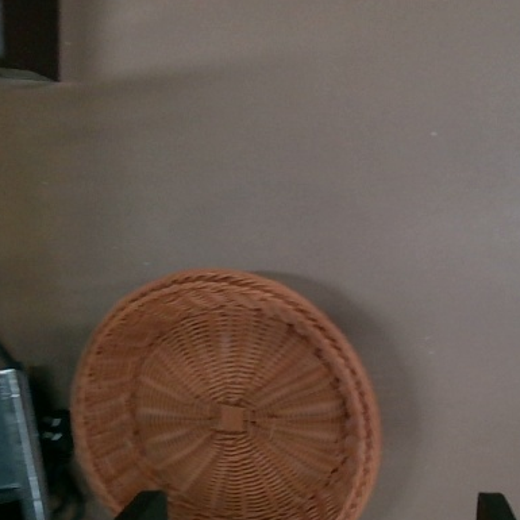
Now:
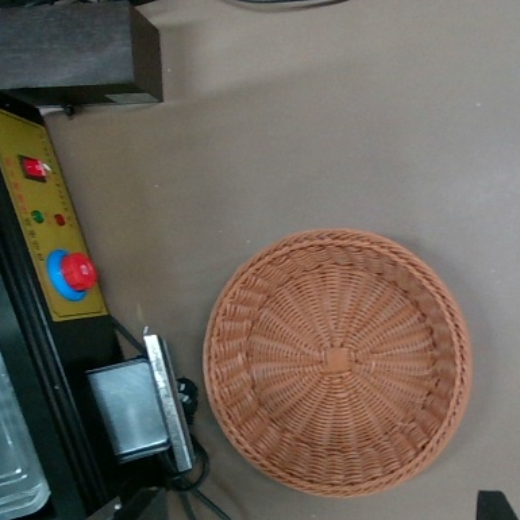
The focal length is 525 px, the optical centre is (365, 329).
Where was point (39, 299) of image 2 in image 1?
out of view
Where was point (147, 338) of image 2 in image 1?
[1, 373]
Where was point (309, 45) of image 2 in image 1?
[238, 34]
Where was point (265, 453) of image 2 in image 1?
hidden
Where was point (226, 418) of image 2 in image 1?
[93, 470]
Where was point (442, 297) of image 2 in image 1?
[352, 372]
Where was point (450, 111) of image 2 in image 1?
[399, 138]
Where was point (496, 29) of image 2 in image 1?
[467, 41]
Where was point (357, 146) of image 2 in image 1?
[282, 167]
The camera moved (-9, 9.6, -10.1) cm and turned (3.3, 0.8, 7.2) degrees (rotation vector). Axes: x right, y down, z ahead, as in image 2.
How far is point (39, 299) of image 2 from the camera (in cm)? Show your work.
Same point in image 1: out of view, so can't triangulate
Depth ~ 51.4 cm
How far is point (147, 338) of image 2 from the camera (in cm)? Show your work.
Same point in image 1: (1, 373)
Lens distortion: small
With the camera's turn undone = (1, 373) rotated by (-3.3, -0.8, -7.2) degrees = (-3, 451)
Parallax in x = -3 - 147 = -150 px
Pixels from centre = -3 - 365 = -368 px
Depth = (focal length * move right - pixels from centre * move ahead) / parallax = (525 * (-9) - (-368) * (-10.1)) / (-150) = (-4725 - 3716.8) / (-150) = -8441.8 / (-150) = 56.3 cm
